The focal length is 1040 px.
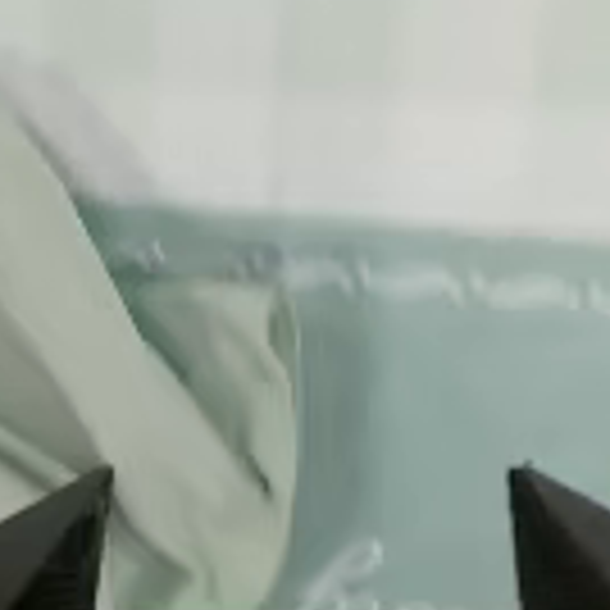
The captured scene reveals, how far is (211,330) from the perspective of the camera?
1.153 feet

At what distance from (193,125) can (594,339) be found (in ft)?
0.485

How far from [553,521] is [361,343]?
0.180 m

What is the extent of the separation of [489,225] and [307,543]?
13.2 centimetres

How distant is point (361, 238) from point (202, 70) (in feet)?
0.252

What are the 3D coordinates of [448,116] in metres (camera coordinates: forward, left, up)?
(0.325, -0.045, 0.059)

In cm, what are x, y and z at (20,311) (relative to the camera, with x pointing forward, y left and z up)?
(35.6, 9.7, -0.2)

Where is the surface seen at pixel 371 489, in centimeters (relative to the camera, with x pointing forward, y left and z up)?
(36.0, -2.3, -6.4)

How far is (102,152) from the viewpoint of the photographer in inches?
14.19

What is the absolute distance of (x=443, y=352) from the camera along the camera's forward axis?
342 millimetres

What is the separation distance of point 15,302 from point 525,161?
6.91 inches

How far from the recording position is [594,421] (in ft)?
1.093

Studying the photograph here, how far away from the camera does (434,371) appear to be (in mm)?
345

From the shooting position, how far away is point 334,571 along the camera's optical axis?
0.371m

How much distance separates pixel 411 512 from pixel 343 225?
101mm

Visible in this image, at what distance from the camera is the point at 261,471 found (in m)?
0.353

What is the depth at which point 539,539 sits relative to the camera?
0.177 meters

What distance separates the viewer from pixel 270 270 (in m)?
0.353
